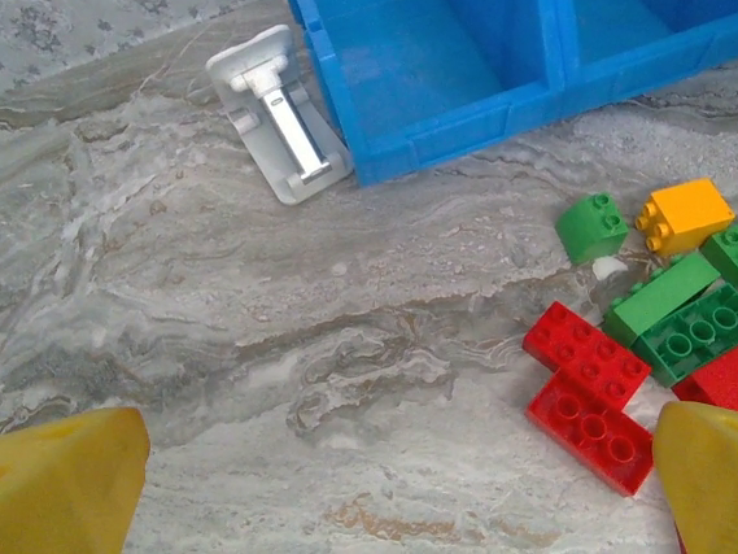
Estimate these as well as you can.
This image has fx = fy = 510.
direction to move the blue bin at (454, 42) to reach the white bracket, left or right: left
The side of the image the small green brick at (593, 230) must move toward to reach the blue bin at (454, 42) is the left.
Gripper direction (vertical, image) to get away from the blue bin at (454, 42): down.
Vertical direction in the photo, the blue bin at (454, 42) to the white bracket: down.
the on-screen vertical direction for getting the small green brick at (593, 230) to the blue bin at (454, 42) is up
